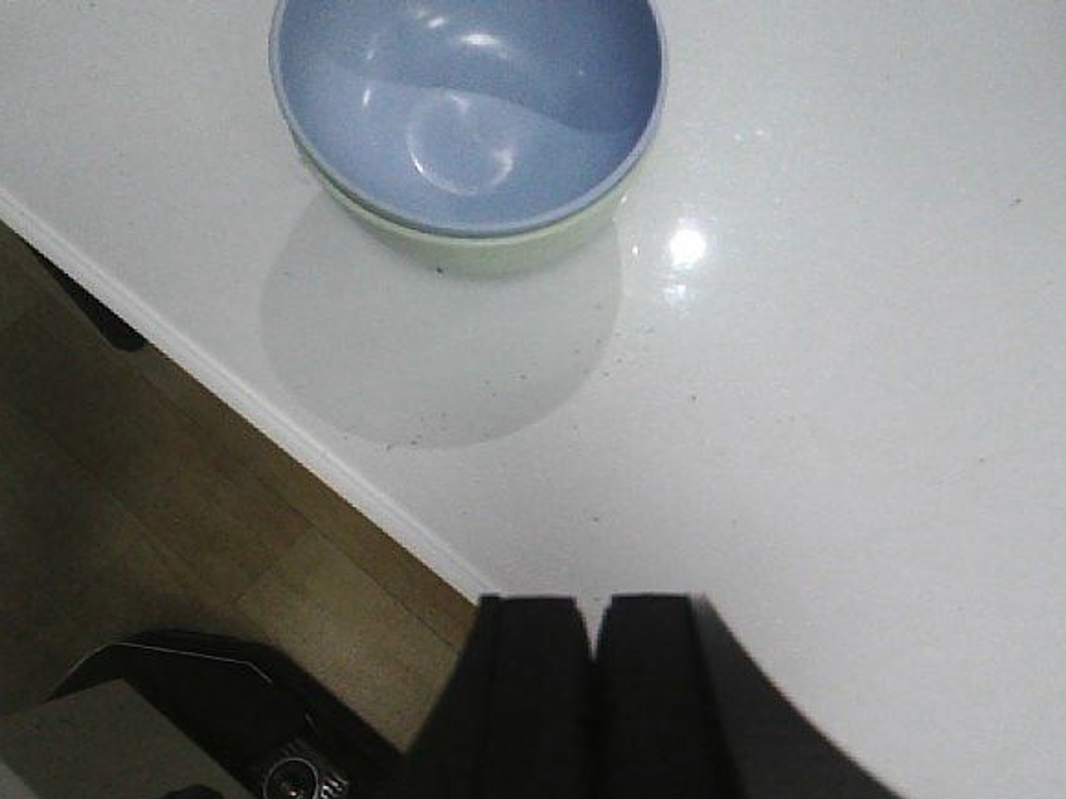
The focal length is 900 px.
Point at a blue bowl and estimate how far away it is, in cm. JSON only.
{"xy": [465, 118], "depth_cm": 37.0}
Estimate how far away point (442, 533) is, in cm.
32.4
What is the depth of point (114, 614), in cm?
111.2
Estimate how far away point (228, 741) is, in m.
0.922
